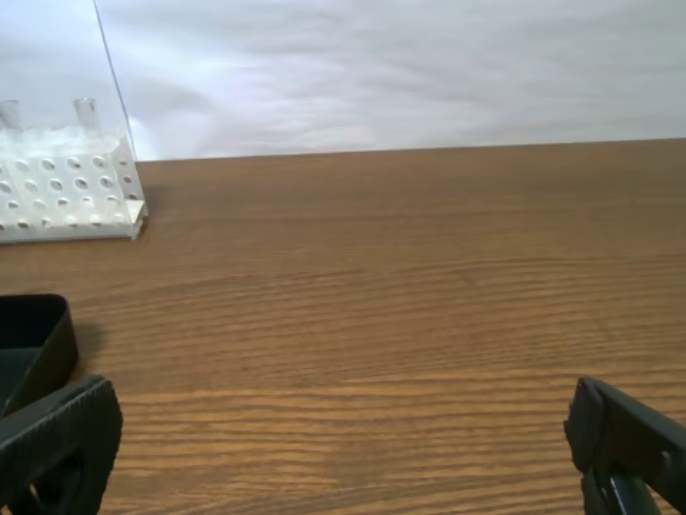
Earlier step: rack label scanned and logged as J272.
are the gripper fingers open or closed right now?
They're open, spread wide apart with nothing between them.
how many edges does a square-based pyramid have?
8 edges
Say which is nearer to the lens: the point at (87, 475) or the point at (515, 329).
the point at (87, 475)
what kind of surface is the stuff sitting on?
It's a brown tabletop with a wood grain pattern.
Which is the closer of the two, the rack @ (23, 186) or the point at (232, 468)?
the point at (232, 468)
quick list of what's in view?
white rack with holes, clear tubes, black container, gripper fingers
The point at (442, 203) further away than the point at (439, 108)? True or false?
false
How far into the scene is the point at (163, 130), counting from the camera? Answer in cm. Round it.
approx. 58 centimeters
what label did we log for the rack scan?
J272
